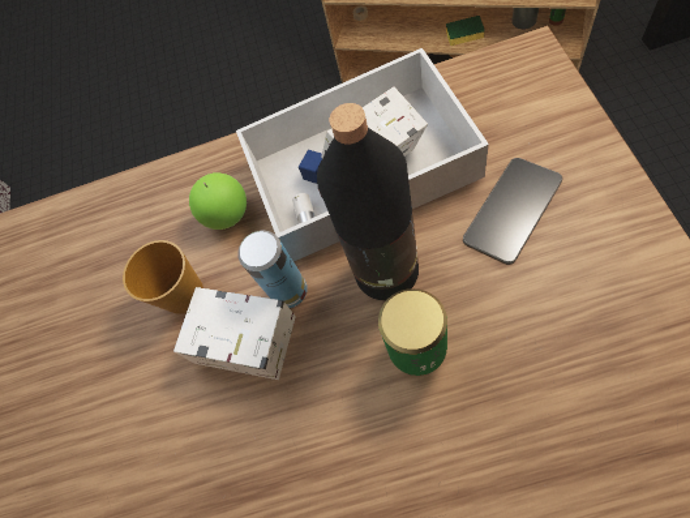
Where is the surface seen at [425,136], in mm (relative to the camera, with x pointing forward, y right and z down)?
(782, 122, -185)

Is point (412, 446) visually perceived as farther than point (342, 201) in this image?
Yes

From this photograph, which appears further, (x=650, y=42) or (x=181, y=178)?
(x=650, y=42)

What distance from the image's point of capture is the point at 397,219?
513mm

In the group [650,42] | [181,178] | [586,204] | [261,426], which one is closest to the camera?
[261,426]

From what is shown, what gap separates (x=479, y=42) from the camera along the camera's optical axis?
1.660 meters

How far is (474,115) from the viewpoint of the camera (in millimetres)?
786

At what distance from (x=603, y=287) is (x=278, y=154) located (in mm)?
503

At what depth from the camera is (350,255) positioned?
58.5cm

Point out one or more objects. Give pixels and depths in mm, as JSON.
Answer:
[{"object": "can", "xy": [273, 268], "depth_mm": 593}, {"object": "block", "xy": [311, 166], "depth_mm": 752}, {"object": "battery", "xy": [303, 208], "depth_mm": 735}, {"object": "phone", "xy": [511, 210], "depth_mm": 698}]

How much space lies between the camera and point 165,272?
731 millimetres

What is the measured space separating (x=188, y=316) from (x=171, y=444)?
165mm

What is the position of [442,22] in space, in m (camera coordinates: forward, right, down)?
(1.725, 0.324, -0.784)

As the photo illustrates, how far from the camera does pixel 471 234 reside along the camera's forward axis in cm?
69.4

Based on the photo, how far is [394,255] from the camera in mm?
571

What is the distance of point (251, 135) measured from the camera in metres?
0.769

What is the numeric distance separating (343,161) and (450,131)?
0.381 m

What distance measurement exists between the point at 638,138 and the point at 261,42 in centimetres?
144.6
